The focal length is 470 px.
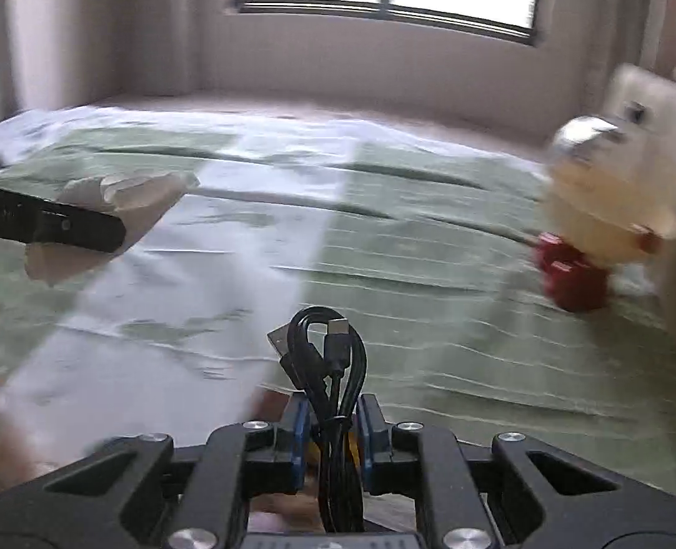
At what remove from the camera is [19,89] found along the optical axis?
1393mm

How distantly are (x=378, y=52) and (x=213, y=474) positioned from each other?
6.702ft

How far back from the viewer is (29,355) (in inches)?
18.39

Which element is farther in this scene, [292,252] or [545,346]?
[292,252]

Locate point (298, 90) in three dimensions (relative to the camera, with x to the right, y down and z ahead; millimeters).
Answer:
(-178, -841, 1998)

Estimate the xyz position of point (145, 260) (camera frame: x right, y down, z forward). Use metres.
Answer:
(-0.280, -0.023, 0.639)

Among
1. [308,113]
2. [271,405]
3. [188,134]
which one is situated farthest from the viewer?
[308,113]

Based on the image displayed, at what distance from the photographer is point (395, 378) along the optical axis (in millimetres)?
482

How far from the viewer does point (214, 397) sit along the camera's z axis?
44.6cm

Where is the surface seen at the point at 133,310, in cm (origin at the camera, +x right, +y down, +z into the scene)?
(-26.1, 4.4, 55.1)

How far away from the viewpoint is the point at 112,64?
1.926m

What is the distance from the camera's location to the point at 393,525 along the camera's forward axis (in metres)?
0.297

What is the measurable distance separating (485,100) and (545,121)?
27.9cm

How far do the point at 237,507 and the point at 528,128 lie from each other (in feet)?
6.809

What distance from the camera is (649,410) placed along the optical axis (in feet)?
1.464

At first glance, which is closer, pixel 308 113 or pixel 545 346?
pixel 545 346

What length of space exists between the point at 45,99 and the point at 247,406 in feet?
5.916

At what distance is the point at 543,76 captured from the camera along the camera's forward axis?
1705mm

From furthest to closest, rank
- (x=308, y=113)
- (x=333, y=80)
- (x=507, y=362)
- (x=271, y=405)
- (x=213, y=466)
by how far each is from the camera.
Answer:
(x=333, y=80)
(x=308, y=113)
(x=507, y=362)
(x=271, y=405)
(x=213, y=466)

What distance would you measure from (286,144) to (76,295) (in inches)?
24.50

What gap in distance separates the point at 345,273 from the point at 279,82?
5.386ft

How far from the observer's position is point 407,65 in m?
1.847

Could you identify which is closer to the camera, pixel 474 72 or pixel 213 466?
pixel 213 466
